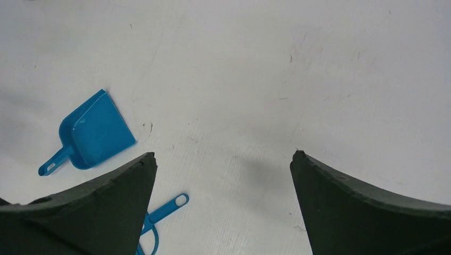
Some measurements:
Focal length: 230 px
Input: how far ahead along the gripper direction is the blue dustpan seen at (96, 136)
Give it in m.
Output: ~0.181 meters.
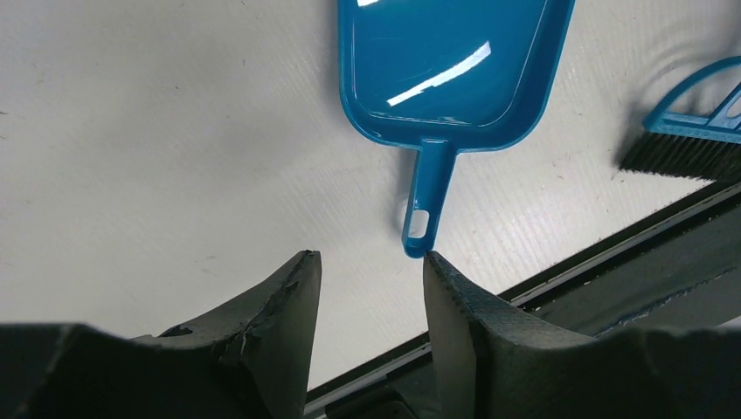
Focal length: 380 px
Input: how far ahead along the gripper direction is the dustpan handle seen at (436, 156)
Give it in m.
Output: ~0.085 meters.
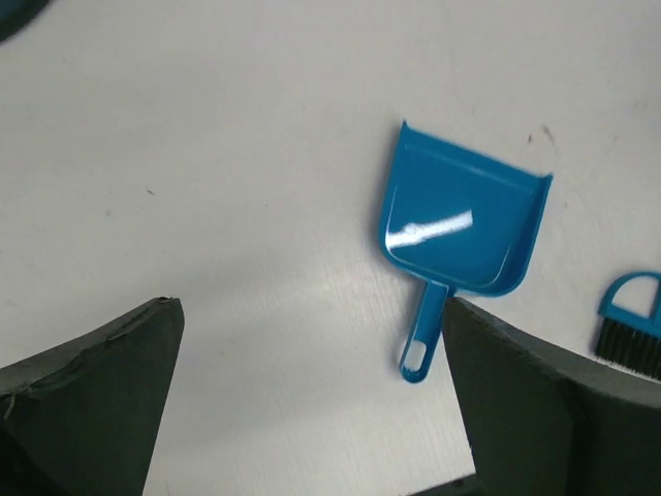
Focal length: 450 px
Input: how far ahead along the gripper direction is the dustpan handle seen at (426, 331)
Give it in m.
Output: ~0.088 meters.
